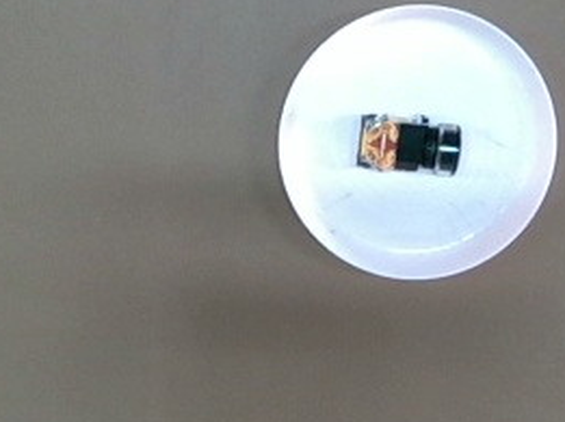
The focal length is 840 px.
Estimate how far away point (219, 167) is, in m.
0.581
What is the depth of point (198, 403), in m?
0.608
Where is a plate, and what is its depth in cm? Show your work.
Position in the image: (410, 59)
Edges: (278, 141), (555, 141)
Size in the image = 555 − 278 = 277 px
Physical size ≈ 18.5 cm
Depth = focal length × physical size ÷ size in the image = 840 × 18.5 ÷ 277 = 56.1 cm
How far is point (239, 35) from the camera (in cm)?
56.7
